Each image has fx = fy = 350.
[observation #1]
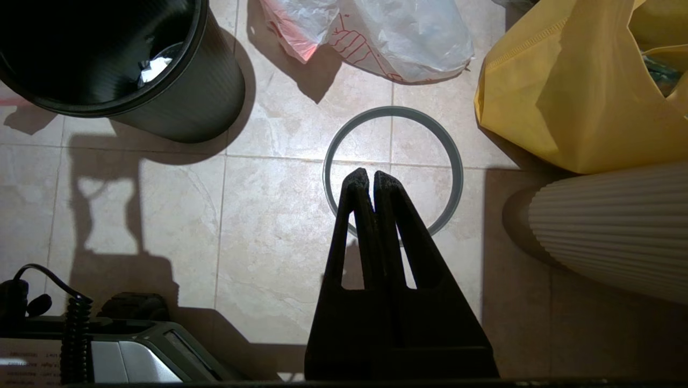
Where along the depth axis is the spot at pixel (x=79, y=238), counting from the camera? About 61.9 cm
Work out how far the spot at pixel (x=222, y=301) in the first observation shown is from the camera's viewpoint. About 61.3 cm
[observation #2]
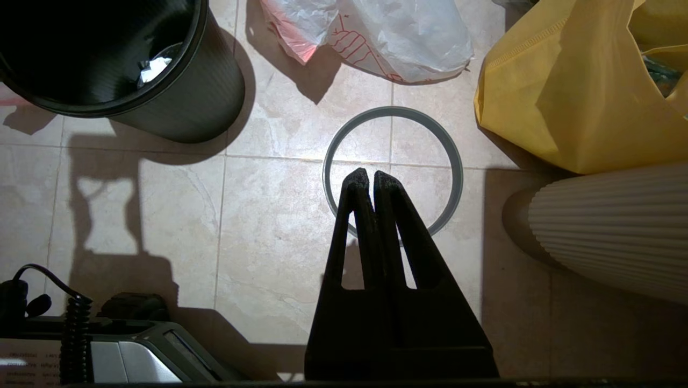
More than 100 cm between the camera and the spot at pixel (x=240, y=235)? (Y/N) N
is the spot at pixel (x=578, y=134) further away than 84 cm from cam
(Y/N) N
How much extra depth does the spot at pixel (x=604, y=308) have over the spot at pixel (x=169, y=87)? About 23.0 cm
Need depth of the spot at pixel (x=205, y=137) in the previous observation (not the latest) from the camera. About 60.3 cm
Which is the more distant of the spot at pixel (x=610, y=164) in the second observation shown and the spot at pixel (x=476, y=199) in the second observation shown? The spot at pixel (x=476, y=199) in the second observation shown
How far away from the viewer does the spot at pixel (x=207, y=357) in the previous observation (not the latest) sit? About 43.1 cm
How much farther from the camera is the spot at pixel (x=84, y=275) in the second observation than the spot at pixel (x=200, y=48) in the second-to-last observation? 20.9 cm
